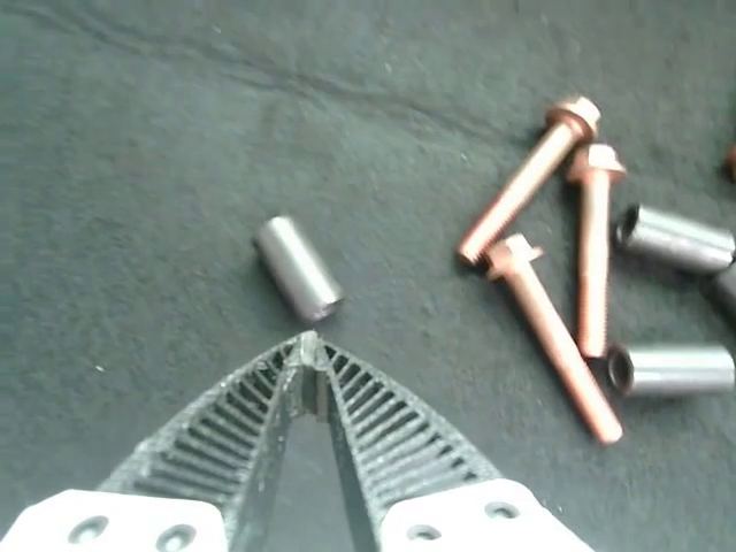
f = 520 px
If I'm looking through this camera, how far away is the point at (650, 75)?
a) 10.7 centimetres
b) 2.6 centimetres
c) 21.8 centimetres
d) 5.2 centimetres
c
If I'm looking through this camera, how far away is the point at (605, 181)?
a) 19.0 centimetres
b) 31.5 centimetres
a
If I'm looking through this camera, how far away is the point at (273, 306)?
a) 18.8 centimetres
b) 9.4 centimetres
a
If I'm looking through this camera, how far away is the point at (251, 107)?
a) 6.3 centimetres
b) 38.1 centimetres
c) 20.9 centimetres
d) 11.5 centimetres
c
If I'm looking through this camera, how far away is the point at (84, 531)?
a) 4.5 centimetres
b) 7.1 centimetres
b
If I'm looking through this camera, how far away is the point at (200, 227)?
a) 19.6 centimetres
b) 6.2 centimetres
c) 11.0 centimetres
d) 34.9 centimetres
a
